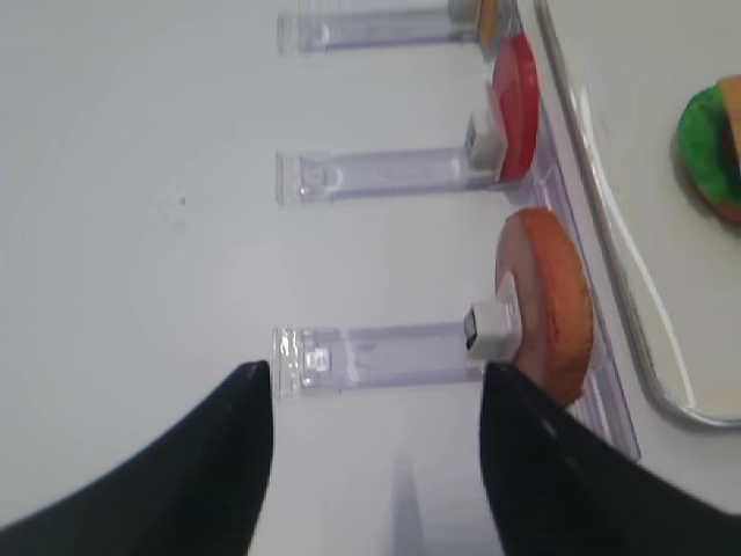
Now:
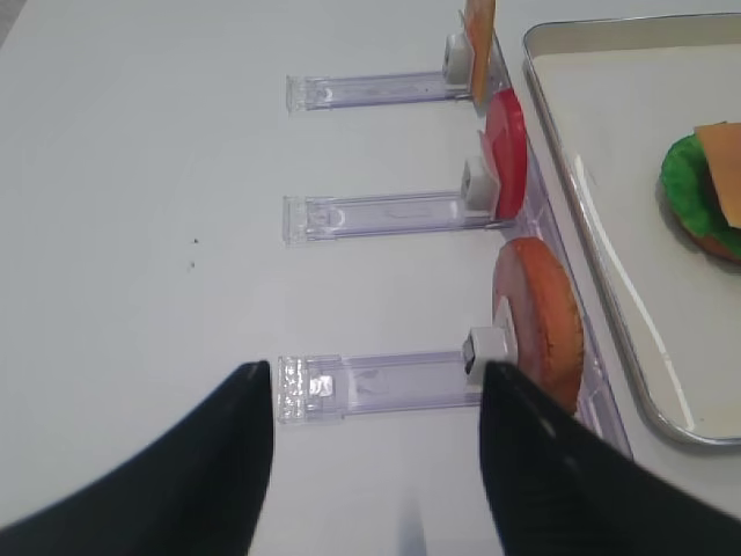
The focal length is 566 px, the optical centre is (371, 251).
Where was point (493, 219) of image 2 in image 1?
[498, 180]
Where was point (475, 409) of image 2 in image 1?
[476, 386]
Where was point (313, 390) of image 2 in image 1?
[308, 364]
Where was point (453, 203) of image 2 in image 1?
[455, 160]
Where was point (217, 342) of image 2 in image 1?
[208, 310]
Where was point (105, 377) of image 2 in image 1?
[93, 346]
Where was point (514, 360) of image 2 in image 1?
[518, 339]
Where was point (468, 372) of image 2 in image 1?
[469, 347]
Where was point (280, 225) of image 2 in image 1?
[272, 183]
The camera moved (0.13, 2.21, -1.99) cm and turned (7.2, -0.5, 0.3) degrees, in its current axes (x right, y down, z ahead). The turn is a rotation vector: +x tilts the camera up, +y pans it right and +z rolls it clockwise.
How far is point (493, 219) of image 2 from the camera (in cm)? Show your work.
Match in image 1: (498, 180)
Lens distortion: small
Without the rotation = (498, 180) rotated by (-7.2, 0.5, -0.3) degrees = (502, 251)
Disparity in y = 251 − 219 = 32 px
Pixels from centre = 251 − 251 = 0 px
Depth = (focal length × move down − pixels from centre × move ahead) ÷ disparity = (566 × 2.21 − 0 × (-1.99)) ÷ 32 = (1250.86 − 0) ÷ 32 = 1250.86 ÷ 32 = 39.1 cm
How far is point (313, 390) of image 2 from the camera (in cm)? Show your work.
Match in image 1: (308, 364)
Lens distortion: small
Without the rotation = (308, 364) rotated by (-7.2, 0.5, -0.3) degrees = (312, 440)
Disparity in y = 440 − 390 = 50 px
Pixels from centre = 440 − 251 = 189 px
Depth = (focal length × move down − pixels from centre × move ahead) ÷ disparity = (566 × 2.21 − 189 × (-1.99)) ÷ 50 = (1250.86 − (-376.11)) ÷ 50 = 1626.97 ÷ 50 = 32.5 cm
